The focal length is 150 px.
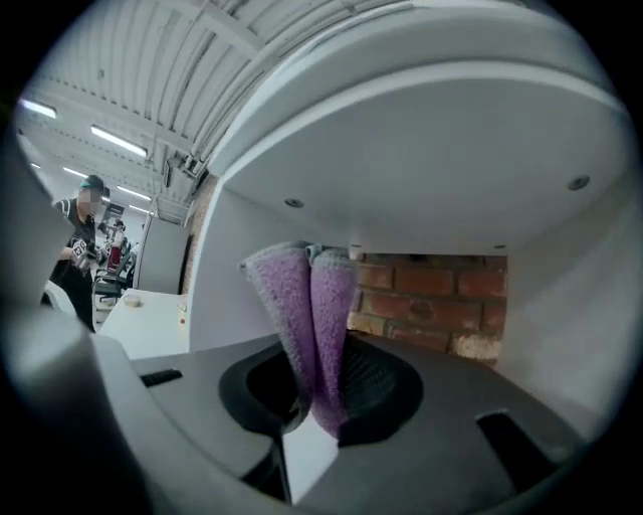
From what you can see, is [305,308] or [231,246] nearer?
[305,308]

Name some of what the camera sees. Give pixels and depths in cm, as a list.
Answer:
- folded cloth (315, 301): 7.9 cm

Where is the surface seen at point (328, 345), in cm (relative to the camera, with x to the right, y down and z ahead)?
(0.3, 5.1, 7.8)

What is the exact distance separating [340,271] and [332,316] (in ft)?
0.085

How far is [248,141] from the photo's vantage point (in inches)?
3.00

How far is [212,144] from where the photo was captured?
1.336 m

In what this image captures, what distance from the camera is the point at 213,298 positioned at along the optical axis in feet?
0.308

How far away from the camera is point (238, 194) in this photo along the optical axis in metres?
0.106

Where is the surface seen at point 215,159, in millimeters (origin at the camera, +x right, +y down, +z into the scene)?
(-87, -78, 96)

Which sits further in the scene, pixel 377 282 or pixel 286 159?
pixel 377 282

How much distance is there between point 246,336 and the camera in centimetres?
11.4

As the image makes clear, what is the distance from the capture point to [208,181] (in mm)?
1868

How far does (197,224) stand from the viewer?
154.5 cm

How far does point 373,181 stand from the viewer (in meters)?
0.076

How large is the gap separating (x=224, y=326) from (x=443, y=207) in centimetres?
18.0

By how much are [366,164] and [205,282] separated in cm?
12.3

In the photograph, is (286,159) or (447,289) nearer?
(286,159)

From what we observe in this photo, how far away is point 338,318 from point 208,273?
0.303ft
